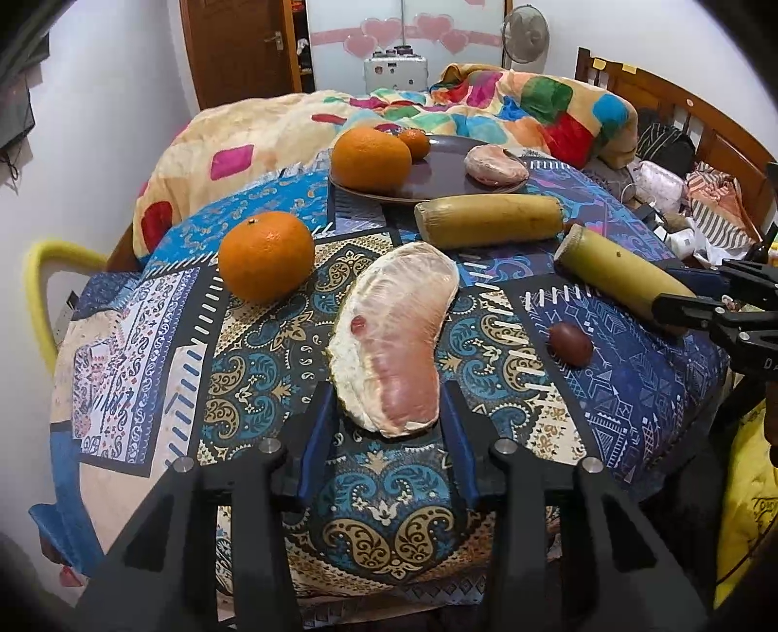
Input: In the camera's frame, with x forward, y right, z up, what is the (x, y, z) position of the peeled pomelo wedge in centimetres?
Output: [12.3, 0.3, -1.2]
